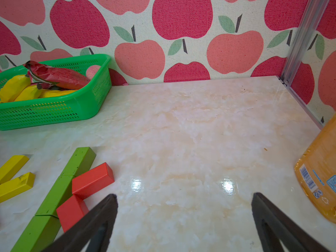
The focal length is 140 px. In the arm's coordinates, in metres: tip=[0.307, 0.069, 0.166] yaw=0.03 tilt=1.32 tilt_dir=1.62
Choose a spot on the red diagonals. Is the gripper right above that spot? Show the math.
Red diagonals: pixel (92, 177)
Going straight down, the gripper lands at: (193, 251)
Error right in the image ~ -0.178 m
Error up in the image ~ 0.093 m
Image right, in the arm's axes = (cos(yaw), sin(yaw)) = (cos(0.03), sin(0.03)) = (1.000, 0.030)
Image up, in the arm's axes = (-sin(yaw), cos(yaw)) = (-0.030, 1.000)
Move = error right * image right + error up * image up = -0.178 * (1.000, 0.030) + 0.093 * (-0.030, 1.000) = (-0.181, 0.088) m
Goal = tip + move = (0.307, 0.069) + (-0.181, 0.088) = (0.126, 0.157) m
Length of the move = sqrt((-0.181)**2 + 0.088**2) = 0.201 m
Lined up (within 0.02 m)? 0.201 >= 0.02, so no
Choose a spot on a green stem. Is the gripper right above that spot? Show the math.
Green stem: pixel (61, 187)
Going straight down, the gripper lands at: (193, 251)
Error right in the image ~ -0.229 m
Error up in the image ~ 0.078 m
Image right, in the arm's axes = (cos(yaw), sin(yaw)) = (cos(0.03), sin(0.03)) = (1.000, 0.030)
Image up, in the arm's axes = (-sin(yaw), cos(yaw)) = (-0.030, 1.000)
Move = error right * image right + error up * image up = -0.229 * (1.000, 0.030) + 0.078 * (-0.030, 1.000) = (-0.231, 0.071) m
Goal = tip + move = (0.307, 0.069) + (-0.231, 0.071) = (0.076, 0.140) m
Length of the move = sqrt((-0.231)**2 + 0.071**2) = 0.242 m
Lined up (within 0.02 m)? 0.242 >= 0.02, so no
